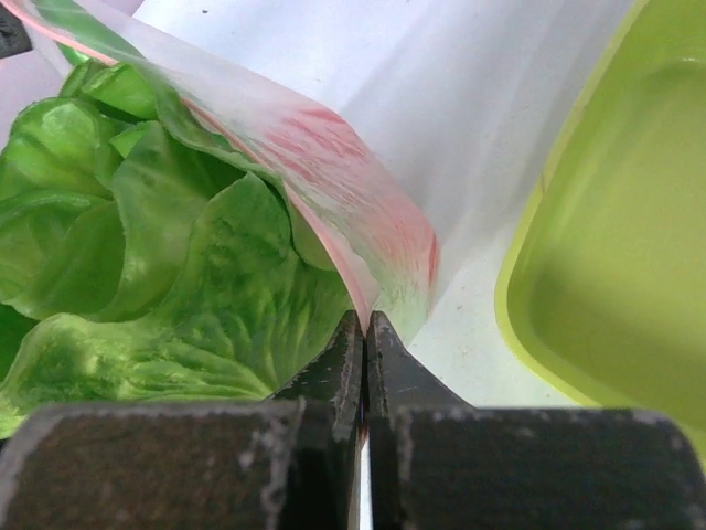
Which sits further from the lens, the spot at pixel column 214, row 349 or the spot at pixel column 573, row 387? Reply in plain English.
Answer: The spot at pixel column 573, row 387 is farther.
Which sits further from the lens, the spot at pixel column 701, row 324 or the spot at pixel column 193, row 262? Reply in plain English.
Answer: The spot at pixel column 701, row 324 is farther.
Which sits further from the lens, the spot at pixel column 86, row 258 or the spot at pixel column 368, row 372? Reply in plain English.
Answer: The spot at pixel column 86, row 258 is farther.
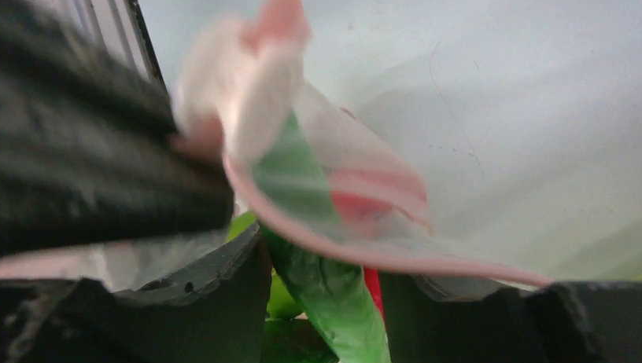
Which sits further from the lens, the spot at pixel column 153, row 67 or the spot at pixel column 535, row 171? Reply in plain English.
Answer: The spot at pixel column 153, row 67 is farther.
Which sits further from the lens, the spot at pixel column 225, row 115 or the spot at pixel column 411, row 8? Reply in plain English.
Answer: The spot at pixel column 411, row 8 is farther.
